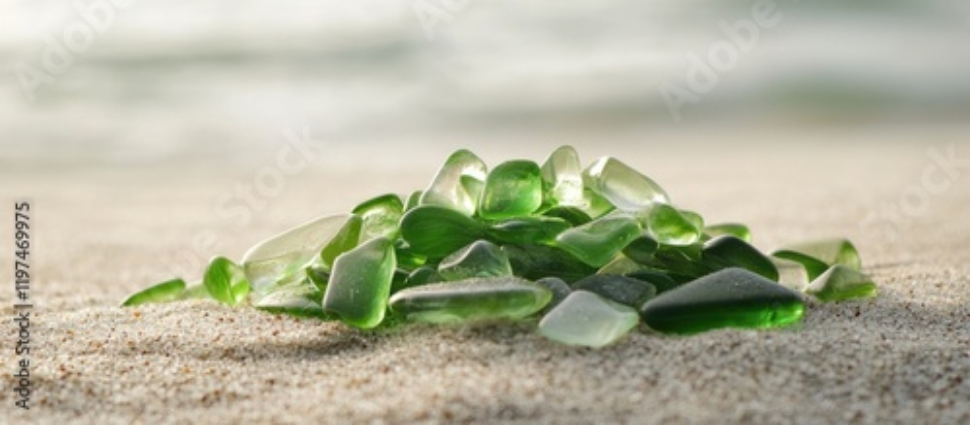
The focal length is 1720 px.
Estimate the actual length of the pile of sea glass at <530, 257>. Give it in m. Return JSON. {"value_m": 0.142}
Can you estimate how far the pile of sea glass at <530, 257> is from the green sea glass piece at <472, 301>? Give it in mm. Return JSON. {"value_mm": 32}
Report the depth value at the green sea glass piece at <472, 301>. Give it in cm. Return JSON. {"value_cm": 30.5}
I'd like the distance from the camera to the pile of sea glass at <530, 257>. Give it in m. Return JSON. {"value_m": 0.334}
